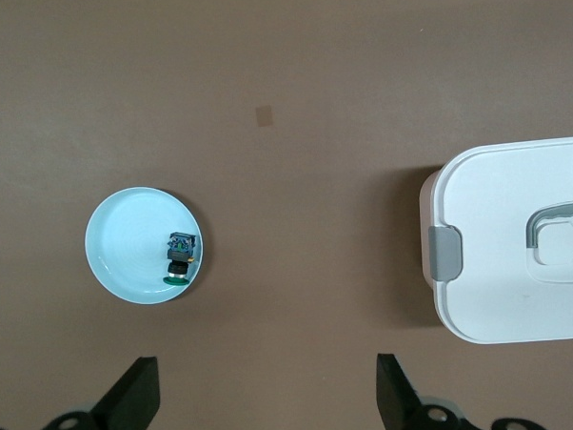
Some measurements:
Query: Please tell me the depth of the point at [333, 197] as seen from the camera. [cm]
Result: 57.5 centimetres
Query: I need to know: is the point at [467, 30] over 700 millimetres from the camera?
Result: no
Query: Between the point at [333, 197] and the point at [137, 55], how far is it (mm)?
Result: 369 millimetres
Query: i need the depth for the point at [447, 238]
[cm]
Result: 42.2 centimetres
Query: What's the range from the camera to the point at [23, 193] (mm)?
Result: 596 millimetres
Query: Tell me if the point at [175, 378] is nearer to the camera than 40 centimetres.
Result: no
